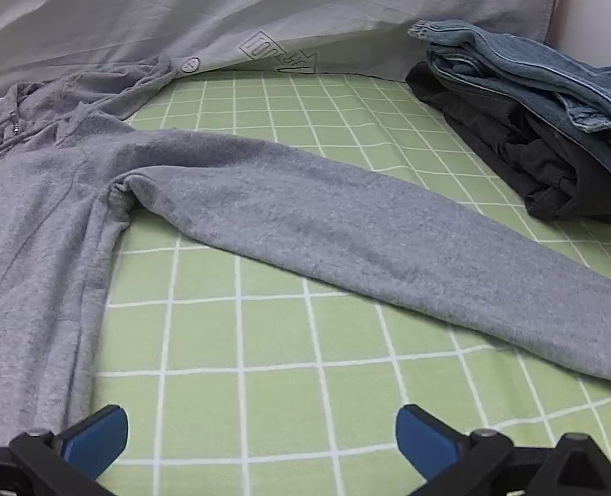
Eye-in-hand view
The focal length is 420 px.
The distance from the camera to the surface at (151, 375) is 7.2 inches.
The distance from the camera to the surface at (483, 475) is 2.6 inches.
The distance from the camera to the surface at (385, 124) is 16.9 inches.
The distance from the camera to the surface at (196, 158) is 12.3 inches.
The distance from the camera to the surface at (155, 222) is 10.8 inches.
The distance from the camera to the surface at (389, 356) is 7.9 inches.
